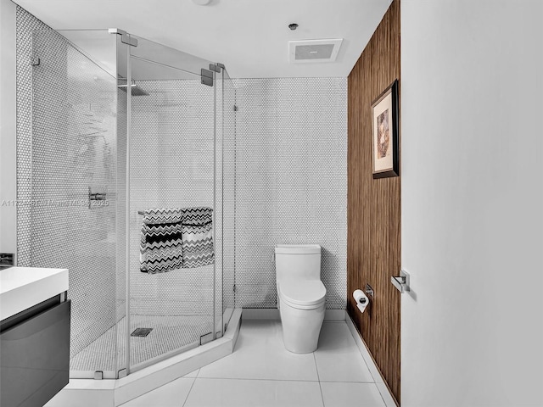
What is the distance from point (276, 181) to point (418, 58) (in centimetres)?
190

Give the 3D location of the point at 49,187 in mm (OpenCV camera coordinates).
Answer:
(-1303, -92, 1936)

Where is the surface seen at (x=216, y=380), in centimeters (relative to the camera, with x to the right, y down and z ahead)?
(-37, 118, 220)

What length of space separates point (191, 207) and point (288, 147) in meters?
1.26

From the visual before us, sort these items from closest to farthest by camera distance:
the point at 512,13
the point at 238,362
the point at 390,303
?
the point at 512,13 < the point at 390,303 < the point at 238,362

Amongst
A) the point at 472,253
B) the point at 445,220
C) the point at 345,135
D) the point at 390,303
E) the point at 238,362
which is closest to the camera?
the point at 472,253

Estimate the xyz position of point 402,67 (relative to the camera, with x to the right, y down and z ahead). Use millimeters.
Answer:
(657, -682, 1651)

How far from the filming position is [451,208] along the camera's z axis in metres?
1.15

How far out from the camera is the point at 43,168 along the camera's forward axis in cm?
194

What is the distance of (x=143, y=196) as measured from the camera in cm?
212

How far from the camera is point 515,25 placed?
82cm

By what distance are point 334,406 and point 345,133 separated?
88.8 inches

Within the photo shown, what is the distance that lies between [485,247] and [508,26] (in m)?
0.59

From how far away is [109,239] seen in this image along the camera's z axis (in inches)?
80.2

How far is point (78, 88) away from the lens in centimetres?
197

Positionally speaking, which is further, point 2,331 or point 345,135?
point 345,135

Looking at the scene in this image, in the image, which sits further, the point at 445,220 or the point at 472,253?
the point at 445,220

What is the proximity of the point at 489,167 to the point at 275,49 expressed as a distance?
201cm

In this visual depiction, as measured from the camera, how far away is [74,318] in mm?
1920

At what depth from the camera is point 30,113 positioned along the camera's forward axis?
1938mm

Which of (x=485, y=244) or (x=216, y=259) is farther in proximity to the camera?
(x=216, y=259)

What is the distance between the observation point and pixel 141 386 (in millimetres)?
2018

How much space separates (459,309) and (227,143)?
2384mm
